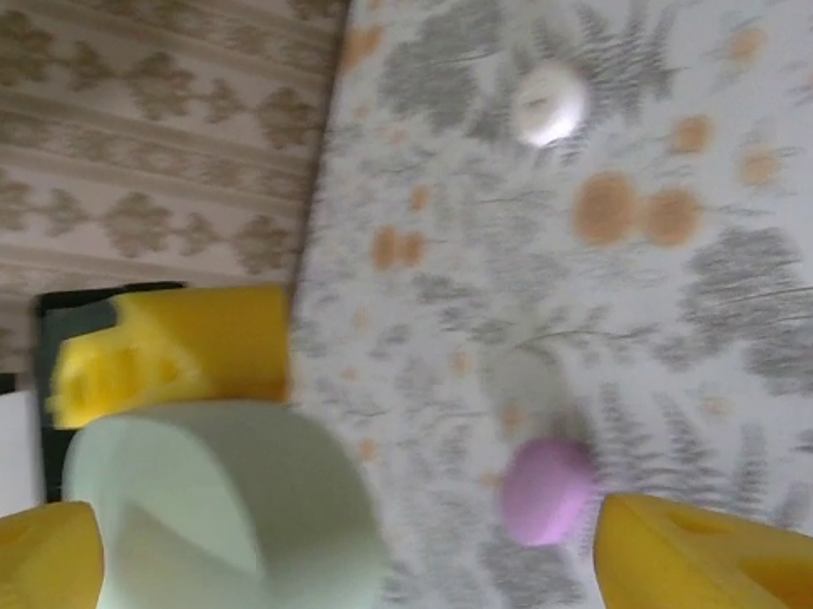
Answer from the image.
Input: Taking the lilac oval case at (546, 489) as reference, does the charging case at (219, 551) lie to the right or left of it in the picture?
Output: left
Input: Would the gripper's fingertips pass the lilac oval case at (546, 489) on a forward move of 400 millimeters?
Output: yes
